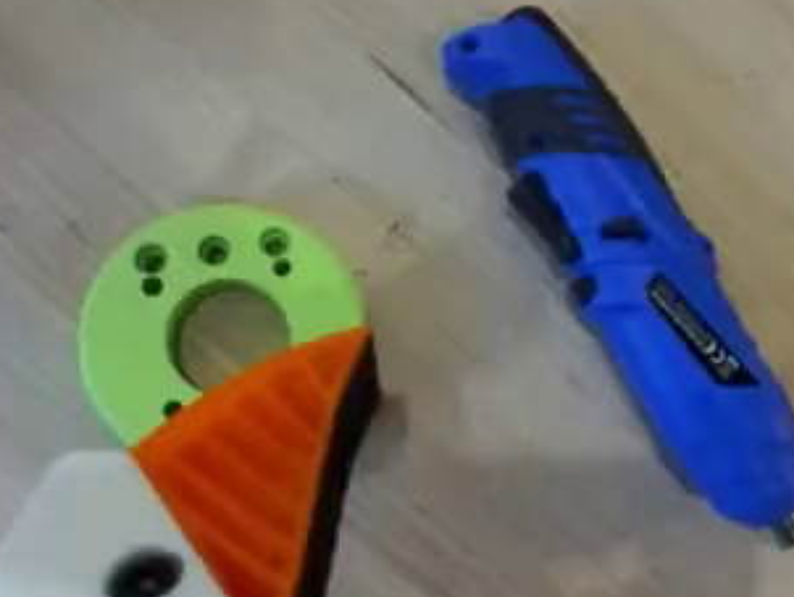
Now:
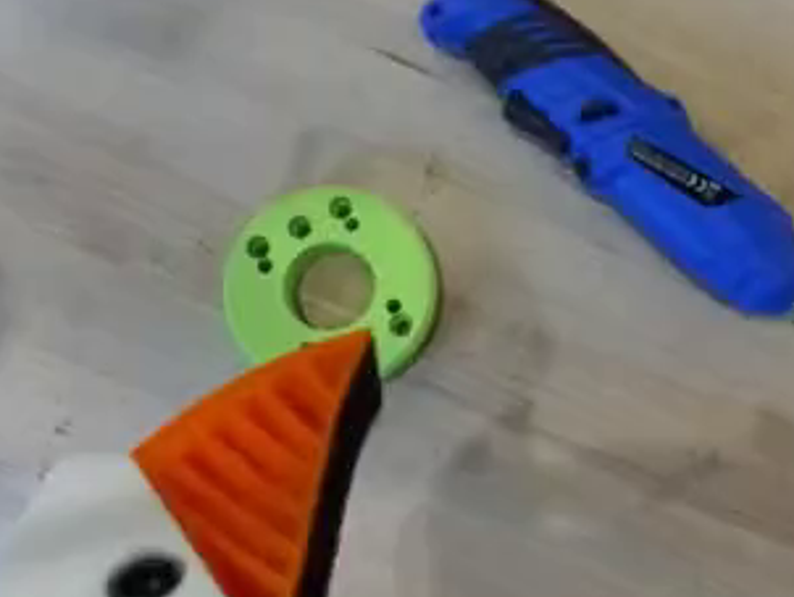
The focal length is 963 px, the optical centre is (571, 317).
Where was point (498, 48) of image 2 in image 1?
[529, 117]
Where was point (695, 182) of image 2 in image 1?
[712, 351]
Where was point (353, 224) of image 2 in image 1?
[283, 268]
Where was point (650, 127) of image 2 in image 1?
[678, 269]
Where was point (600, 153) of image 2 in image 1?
[612, 280]
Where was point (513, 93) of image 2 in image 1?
[531, 174]
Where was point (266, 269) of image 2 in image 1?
[153, 290]
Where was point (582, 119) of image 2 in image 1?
[603, 233]
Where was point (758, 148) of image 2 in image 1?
[771, 319]
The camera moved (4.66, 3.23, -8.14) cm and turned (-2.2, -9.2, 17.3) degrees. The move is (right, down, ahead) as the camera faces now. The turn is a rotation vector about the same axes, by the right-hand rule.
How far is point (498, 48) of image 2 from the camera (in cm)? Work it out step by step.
Match in image 1: (529, 117)
Lens distortion: small
Corrected for the turn = (529, 117) rotated by (2.2, 9.2, -17.3) degrees = (618, 77)
Shift in x = 618 - 498 = 120 px
Pixels from centre = 618 - 571 = 47 px
Depth = (focal length · move right - pixels from centre · move ahead) / shift = (963 · 4.66 - 47 · (-8.14)) / 120 = (4487.58 - (-382.58)) / 120 = 4870.16 / 120 = 40.6 cm
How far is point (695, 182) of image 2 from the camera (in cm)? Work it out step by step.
Match in image 1: (712, 351)
Lens distortion: small
Corrected for the turn = (712, 351) rotated by (2.2, 9.2, -17.3) degrees = (871, 246)
Shift in x = 871 - 695 = 176 px
Pixels from centre = 871 - 571 = 300 px
Depth = (focal length · move right - pixels from centre · move ahead) / shift = (963 · 4.66 - 300 · (-8.14)) / 176 = (4487.58 - (-2442)) / 176 = 6929.58 / 176 = 39.4 cm
